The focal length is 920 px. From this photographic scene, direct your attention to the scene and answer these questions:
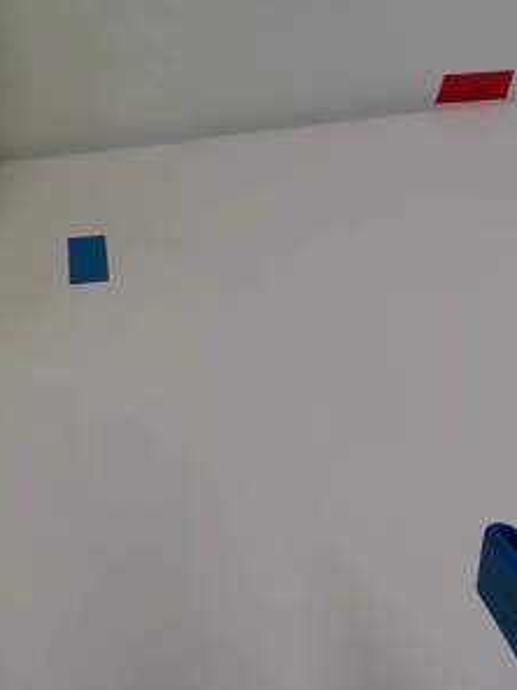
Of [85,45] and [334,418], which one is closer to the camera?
[334,418]

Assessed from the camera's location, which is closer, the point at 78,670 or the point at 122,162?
the point at 78,670

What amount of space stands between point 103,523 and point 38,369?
88mm

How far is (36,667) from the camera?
0.930 feet

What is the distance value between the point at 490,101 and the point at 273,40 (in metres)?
0.15

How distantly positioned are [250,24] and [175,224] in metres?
0.12

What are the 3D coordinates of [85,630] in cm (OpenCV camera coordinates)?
(-5.6, 9.2, 29.4)

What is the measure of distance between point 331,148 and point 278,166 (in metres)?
0.04

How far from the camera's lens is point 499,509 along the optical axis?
0.34 metres

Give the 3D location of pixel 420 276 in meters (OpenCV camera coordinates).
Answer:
(0.074, -0.033, 0.437)

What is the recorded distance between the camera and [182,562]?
314mm

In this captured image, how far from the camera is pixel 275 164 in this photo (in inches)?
20.09

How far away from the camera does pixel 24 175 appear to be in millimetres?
501

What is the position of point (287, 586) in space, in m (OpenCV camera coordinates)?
(0.009, 0.079, 0.310)

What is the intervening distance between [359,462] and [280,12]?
0.27 metres

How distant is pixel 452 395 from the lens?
379 millimetres

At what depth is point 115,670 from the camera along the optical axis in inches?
11.19

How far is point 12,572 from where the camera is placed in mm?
309

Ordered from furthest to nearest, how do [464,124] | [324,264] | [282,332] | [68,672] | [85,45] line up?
[464,124] → [85,45] → [324,264] → [282,332] → [68,672]

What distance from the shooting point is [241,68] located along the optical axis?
515 millimetres

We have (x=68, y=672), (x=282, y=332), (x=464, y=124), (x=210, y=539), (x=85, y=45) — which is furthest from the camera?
(x=464, y=124)

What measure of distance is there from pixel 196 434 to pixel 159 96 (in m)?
0.24

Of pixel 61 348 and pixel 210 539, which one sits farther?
pixel 61 348
